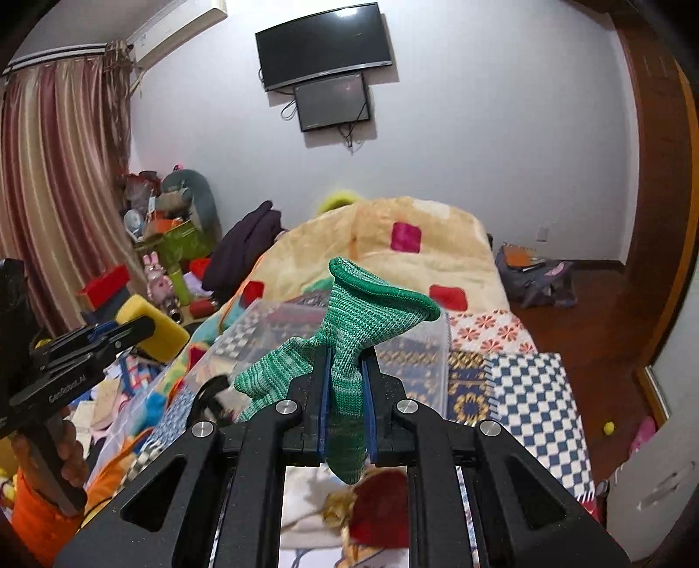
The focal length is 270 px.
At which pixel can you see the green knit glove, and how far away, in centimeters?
[350, 341], 10.9 centimeters

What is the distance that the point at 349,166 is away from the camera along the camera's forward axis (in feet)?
4.711

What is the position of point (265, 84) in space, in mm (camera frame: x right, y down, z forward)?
(-433, -1170, 1169)

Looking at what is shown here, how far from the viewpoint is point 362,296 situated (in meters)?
0.120

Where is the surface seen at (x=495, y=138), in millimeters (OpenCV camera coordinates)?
(851, -838, 1144)

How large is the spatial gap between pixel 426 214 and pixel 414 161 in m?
0.784

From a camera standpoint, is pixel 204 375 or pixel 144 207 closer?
pixel 204 375

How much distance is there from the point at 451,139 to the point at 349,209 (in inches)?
35.76

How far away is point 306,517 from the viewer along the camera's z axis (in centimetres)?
15.8

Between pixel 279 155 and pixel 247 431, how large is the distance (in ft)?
5.508

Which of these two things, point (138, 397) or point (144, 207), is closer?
point (138, 397)

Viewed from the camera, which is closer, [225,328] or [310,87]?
[225,328]

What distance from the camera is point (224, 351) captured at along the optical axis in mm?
374

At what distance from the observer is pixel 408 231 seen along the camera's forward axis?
2.394 feet

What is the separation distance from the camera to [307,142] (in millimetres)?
1398

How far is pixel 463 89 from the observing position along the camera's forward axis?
1040mm

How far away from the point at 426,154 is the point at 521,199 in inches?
25.23

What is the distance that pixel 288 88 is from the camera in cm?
122.5
